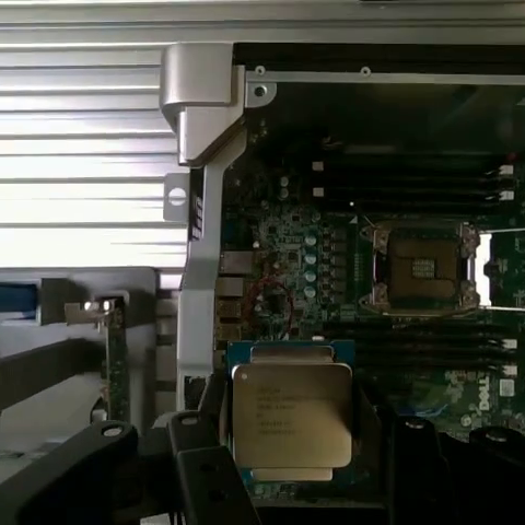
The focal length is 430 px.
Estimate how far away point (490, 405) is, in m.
0.346
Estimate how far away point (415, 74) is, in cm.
20.4
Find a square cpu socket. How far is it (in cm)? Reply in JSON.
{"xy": [420, 259], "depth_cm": 34.9}
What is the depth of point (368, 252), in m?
0.353
